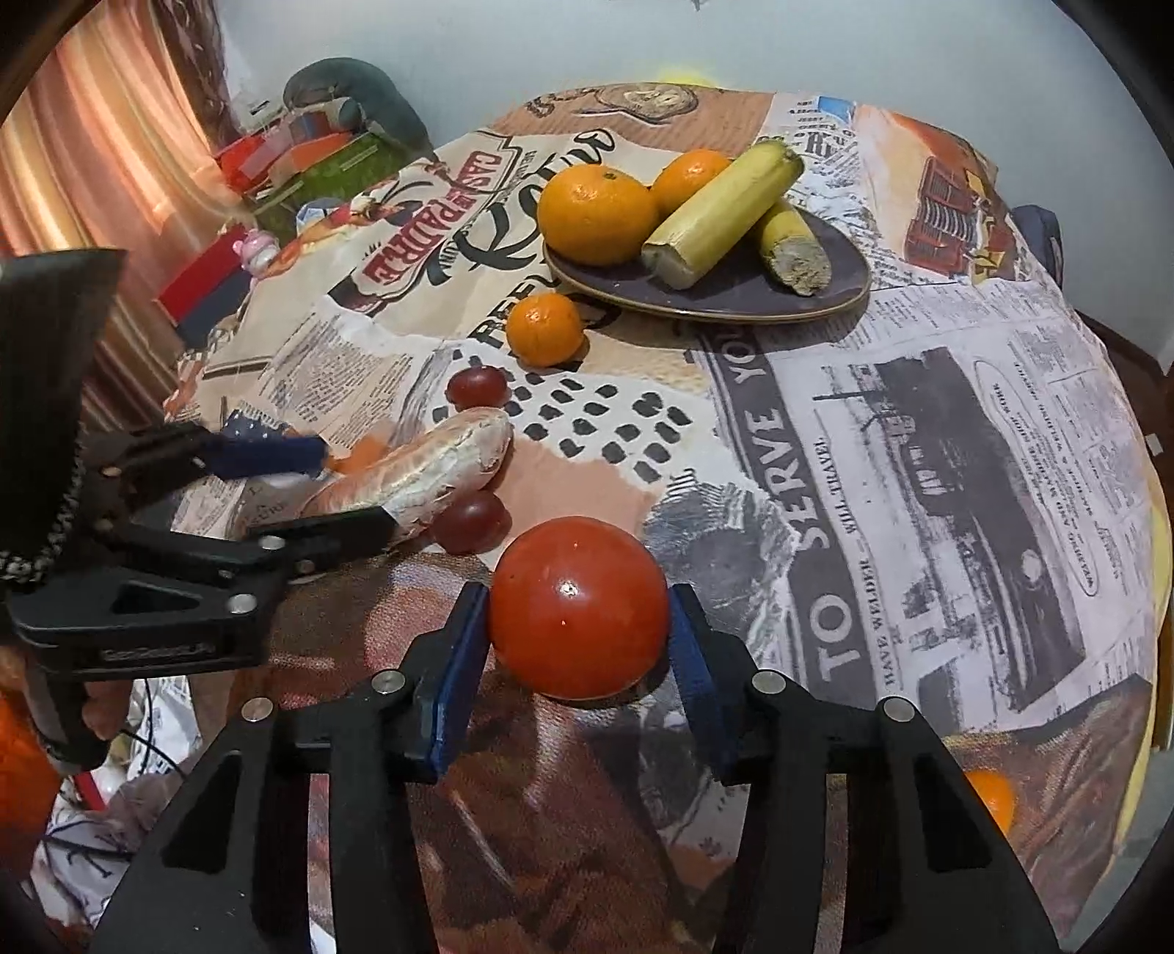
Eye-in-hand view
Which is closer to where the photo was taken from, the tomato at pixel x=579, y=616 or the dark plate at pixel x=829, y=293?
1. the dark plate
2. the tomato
2
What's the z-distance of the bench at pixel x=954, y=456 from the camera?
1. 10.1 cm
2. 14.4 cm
2
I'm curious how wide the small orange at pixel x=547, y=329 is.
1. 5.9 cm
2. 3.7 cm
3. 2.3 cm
2
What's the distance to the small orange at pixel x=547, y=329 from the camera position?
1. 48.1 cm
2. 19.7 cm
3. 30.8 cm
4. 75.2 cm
2
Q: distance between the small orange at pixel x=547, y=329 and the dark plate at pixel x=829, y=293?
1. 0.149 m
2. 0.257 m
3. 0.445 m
1
